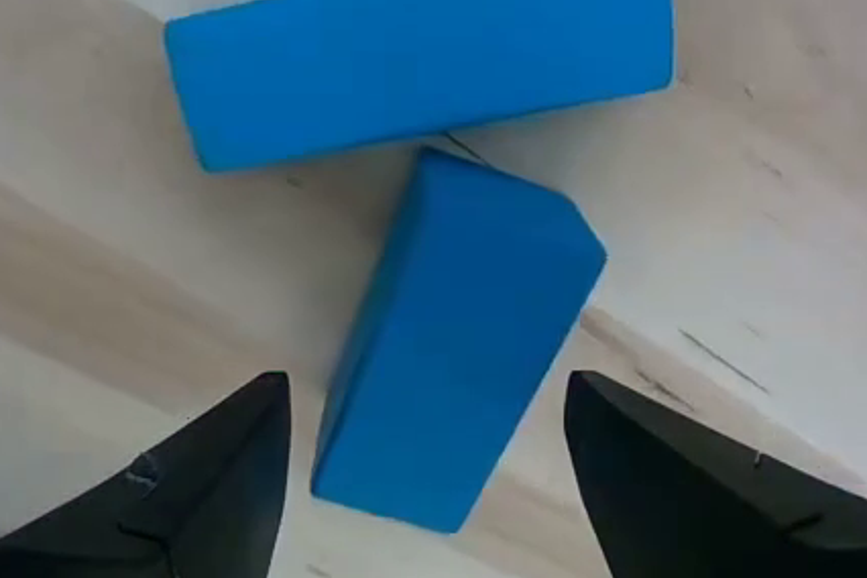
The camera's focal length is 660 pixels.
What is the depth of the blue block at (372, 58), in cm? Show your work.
Actual size ≈ 7.8 cm
Opposite edges: (179, 96), (671, 1)
Size in the image = sqrt((671 - 179)^2 + (96 - 1)^2) = 501 px
Depth = focal length * actual size / size in the image = 660 * 7.8 / 501 = 10.3 cm
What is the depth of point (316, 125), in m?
0.11
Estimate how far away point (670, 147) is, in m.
0.12
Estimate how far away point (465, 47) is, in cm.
10.3
